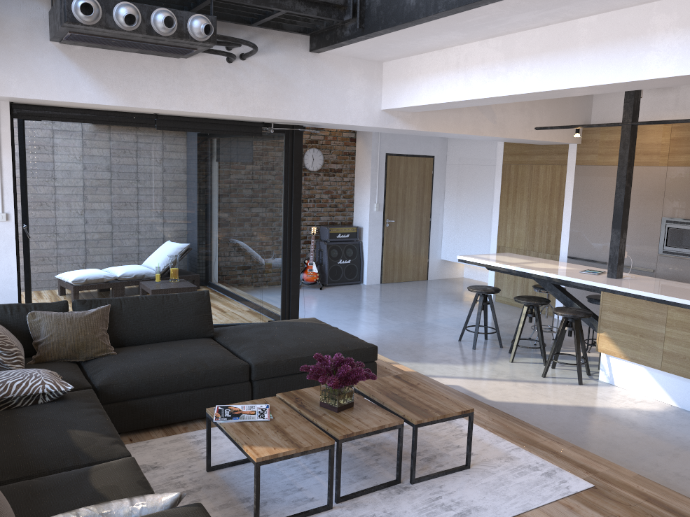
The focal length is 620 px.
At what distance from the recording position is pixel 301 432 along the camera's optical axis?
9.82 ft

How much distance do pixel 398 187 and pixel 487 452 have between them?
6.92 metres

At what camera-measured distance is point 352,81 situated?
5.86m

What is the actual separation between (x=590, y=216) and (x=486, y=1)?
178 inches

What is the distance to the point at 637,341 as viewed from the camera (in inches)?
206

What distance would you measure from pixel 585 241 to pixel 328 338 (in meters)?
4.44

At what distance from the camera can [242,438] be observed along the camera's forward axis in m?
2.90

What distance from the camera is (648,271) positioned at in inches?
274

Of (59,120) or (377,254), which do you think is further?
(377,254)

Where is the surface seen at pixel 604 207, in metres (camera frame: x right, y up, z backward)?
(3.11, 0.61, -7.44)

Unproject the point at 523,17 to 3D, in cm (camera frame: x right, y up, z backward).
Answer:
(119, 161, -415)

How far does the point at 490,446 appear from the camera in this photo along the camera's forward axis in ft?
12.2

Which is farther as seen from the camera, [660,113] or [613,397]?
[660,113]

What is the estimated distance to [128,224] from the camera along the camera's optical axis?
234 inches

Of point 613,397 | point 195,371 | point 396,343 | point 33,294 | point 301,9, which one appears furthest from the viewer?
point 396,343

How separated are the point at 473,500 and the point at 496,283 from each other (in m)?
6.18

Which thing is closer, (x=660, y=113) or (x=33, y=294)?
(x=33, y=294)

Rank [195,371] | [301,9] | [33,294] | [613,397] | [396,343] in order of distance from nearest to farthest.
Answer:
[195,371]
[301,9]
[613,397]
[33,294]
[396,343]

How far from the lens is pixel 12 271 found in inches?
194

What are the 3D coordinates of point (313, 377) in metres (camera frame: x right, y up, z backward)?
(-0.16, -0.62, -3.22)

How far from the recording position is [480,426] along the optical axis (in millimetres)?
4024

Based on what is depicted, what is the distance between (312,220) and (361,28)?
5.29 meters

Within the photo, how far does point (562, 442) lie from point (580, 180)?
178 inches
